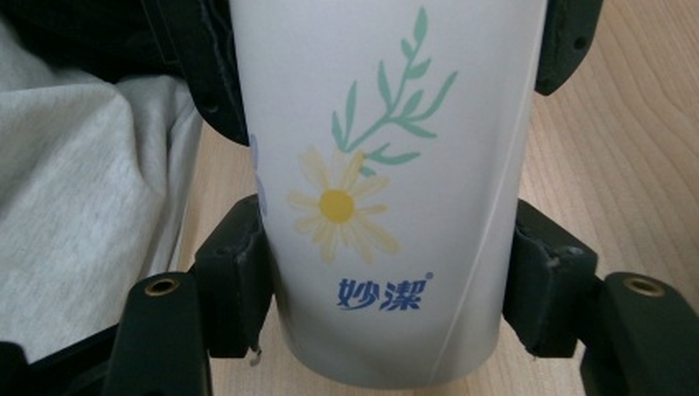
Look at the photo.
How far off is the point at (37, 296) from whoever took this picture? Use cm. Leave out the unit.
14.4
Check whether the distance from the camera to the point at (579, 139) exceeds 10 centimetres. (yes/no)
yes
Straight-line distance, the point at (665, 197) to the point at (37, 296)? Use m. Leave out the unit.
0.268
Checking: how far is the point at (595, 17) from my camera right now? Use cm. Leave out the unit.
7.5
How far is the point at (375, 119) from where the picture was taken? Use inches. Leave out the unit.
1.9
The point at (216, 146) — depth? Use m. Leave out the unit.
0.218
